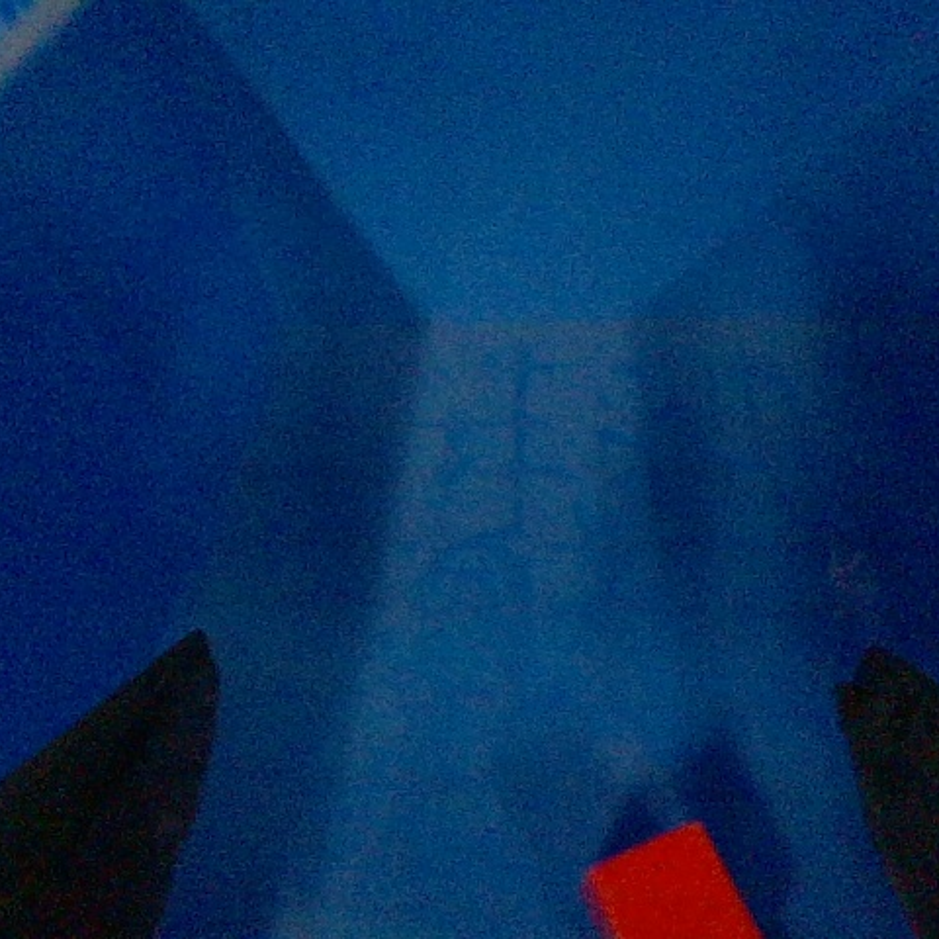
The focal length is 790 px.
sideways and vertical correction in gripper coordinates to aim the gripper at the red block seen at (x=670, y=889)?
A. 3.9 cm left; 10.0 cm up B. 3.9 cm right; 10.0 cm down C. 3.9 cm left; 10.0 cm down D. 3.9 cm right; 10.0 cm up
B.
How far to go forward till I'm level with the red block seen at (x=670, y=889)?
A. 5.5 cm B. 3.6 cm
B.
